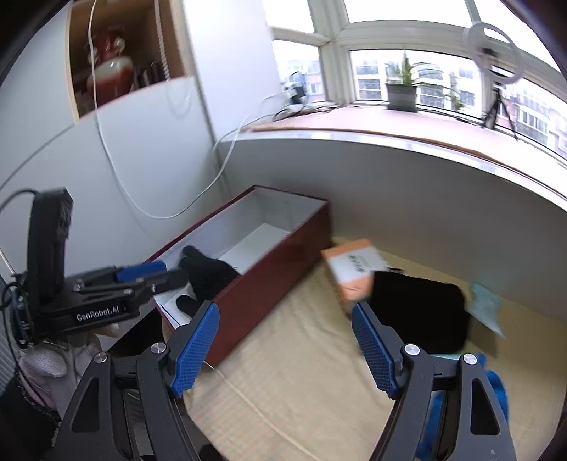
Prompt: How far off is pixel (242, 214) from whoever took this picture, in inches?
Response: 17.8 in

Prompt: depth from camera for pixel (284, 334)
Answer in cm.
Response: 28.4 cm

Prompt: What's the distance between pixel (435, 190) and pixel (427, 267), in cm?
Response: 14.1 cm

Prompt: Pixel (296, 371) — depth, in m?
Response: 0.237 m

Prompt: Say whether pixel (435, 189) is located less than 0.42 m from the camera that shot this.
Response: Yes

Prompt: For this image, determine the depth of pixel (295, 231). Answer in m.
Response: 0.303 m

